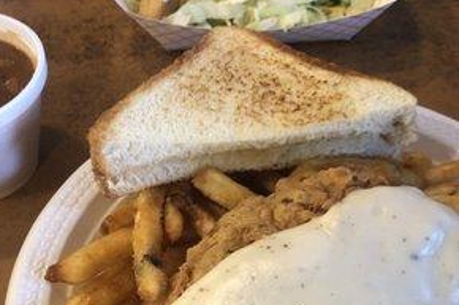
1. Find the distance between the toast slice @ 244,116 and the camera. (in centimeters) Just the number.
42.8
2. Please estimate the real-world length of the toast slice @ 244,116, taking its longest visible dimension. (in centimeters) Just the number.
13.8
